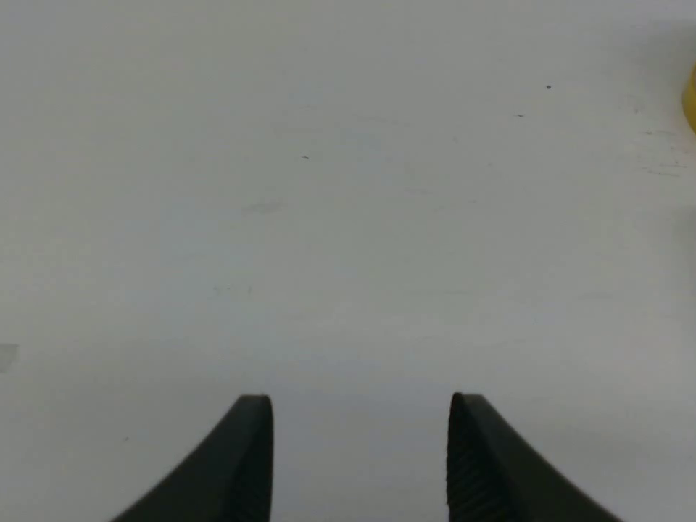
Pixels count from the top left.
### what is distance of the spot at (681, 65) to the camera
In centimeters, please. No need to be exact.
48 centimeters.

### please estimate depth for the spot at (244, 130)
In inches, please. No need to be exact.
15 inches.

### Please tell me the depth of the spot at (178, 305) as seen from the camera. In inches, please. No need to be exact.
11 inches.

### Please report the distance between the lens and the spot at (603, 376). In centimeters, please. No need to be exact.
26 centimeters.

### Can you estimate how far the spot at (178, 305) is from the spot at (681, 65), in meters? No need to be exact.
0.41 meters.

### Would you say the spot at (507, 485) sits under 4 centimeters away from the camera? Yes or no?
No.

